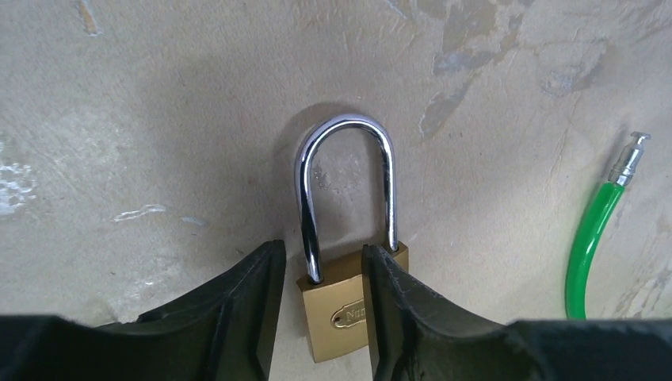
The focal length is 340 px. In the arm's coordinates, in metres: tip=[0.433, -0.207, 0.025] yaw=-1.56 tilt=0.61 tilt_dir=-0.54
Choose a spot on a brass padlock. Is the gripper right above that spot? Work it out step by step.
Brass padlock: at (330, 286)
Spot straight below the gripper: (322, 247)
Gap right in the picture ≈ 0.002 m
Gap up in the picture ≈ -0.017 m
Picture right, in the arm's axes = (cos(yaw), sin(yaw)) = (cos(-1.56), sin(-1.56)) = (0.011, -1.000)
Picture up, in the arm's axes = (-sin(yaw), cos(yaw)) = (1.000, 0.011)
Move = gap right × picture right + gap up × picture up = 0.002 × (0.011, -1.000) + (-0.017) × (1.000, 0.011) = (-0.017, -0.002) m
Goal = tip + move = (0.433, -0.207) + (-0.017, -0.002) = (0.416, -0.209) m
Length of the move = √((-0.017)² + (-0.002)²) = 0.017 m
Lined up (within 0.02 m)? 0.017 < 0.02, so yes
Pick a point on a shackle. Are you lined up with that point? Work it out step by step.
Shackle: at (349, 121)
Spot straight below the gripper: (322, 247)
Gap right in the picture ≈ 0.013 m
Gap up in the picture ≈ 0.053 m
Picture right, in the arm's axes = (cos(yaw), sin(yaw)) = (cos(-1.56), sin(-1.56)) = (0.011, -1.000)
Picture up, in the arm's axes = (-sin(yaw), cos(yaw)) = (1.000, 0.011)
Move = gap right × picture right + gap up × picture up = 0.013 × (0.011, -1.000) + 0.053 × (1.000, 0.011) = (0.053, -0.012) m
Goal = tip + move = (0.433, -0.207) + (0.053, -0.012) = (0.486, -0.219) m
Length of the move = √(0.053² + (-0.012)²) = 0.054 m
Lined up (within 0.02 m)? 0.054 ≥ 0.02, so no
